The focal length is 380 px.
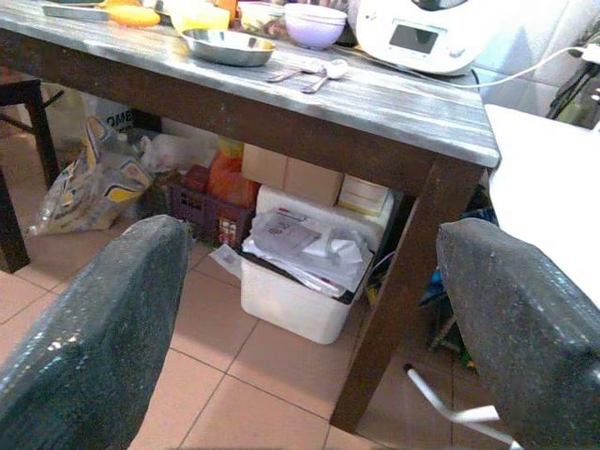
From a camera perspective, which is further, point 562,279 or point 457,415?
point 457,415

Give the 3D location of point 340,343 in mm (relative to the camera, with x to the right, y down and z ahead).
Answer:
(111, 352, 1076)

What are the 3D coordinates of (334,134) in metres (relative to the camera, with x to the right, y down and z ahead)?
(0.046, -0.119, 0.537)

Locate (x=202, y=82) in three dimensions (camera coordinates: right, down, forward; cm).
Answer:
(-14.0, -19.2, 53.7)

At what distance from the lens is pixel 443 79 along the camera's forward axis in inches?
32.28

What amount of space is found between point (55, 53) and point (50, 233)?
78.7 centimetres

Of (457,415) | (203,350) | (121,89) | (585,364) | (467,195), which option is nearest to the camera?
(585,364)

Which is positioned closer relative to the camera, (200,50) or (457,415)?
(200,50)

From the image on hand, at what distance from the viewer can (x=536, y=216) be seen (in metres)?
0.328

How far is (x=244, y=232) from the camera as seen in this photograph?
126.7cm

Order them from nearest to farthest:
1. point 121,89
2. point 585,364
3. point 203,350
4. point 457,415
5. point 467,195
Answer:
1. point 585,364
2. point 467,195
3. point 121,89
4. point 457,415
5. point 203,350

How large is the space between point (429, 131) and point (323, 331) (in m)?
0.680

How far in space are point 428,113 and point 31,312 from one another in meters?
1.061

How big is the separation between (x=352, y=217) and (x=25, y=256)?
942 mm

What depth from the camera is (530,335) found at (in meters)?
0.065

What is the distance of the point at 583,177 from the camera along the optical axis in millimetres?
442

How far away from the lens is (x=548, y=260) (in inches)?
2.87

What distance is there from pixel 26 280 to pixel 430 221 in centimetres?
110.5

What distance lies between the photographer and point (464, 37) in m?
0.774

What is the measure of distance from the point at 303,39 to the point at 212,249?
76.0cm

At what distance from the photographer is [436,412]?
94.8 centimetres

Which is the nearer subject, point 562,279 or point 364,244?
point 562,279

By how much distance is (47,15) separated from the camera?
2.200ft
